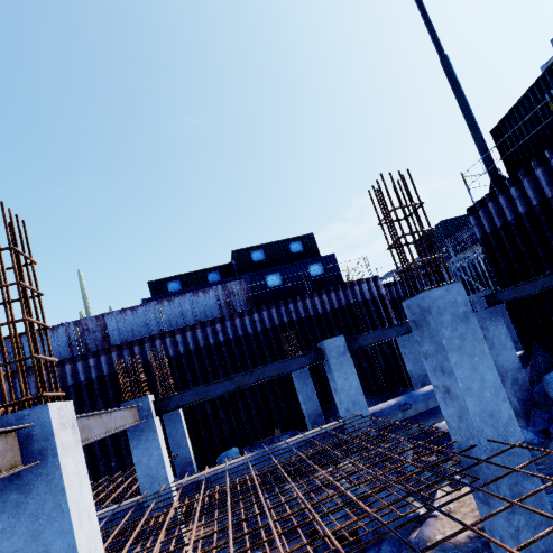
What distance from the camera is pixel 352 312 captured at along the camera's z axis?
19950 mm

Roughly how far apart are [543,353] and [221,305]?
15.9 metres

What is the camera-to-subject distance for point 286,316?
1933 cm

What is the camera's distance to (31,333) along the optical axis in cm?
426

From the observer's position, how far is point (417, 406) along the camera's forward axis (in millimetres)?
11075

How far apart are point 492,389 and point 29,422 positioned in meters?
5.20

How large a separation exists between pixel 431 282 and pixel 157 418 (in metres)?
7.10

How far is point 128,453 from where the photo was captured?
16.4 m

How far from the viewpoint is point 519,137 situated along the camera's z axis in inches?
488

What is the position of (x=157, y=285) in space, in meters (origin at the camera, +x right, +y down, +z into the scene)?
(-8.34, 0.80, 26.29)

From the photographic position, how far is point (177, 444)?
41.1 ft

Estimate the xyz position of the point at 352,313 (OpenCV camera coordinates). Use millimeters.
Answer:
(4375, 2186, 19944)

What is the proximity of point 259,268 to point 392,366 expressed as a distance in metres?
11.1

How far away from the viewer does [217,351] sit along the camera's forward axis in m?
18.3

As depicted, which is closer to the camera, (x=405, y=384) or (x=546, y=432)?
(x=546, y=432)

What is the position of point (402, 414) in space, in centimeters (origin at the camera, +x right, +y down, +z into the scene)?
(407, 449, 1095)

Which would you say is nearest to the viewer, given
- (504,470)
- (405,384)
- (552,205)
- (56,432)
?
(56,432)

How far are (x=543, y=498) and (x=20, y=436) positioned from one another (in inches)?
230

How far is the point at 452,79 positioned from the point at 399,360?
13.4 meters

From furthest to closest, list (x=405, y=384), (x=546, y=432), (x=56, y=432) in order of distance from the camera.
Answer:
(x=405, y=384) → (x=546, y=432) → (x=56, y=432)

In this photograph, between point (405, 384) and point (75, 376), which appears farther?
point (405, 384)

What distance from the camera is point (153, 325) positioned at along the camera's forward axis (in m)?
20.6
